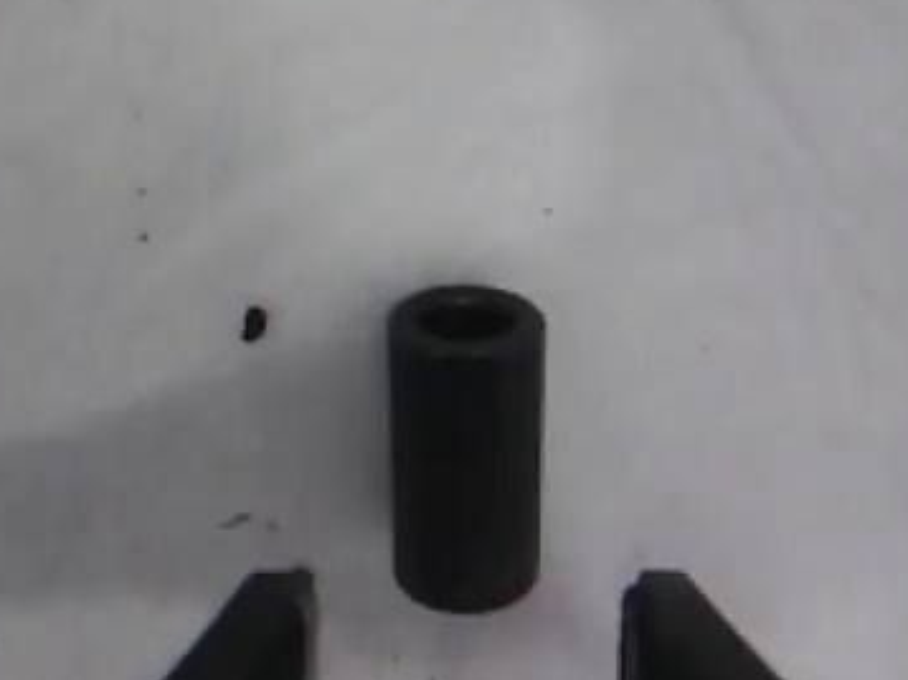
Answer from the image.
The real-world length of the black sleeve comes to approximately 4.1cm.
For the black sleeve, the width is 1.8cm.
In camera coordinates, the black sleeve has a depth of 14.4cm.
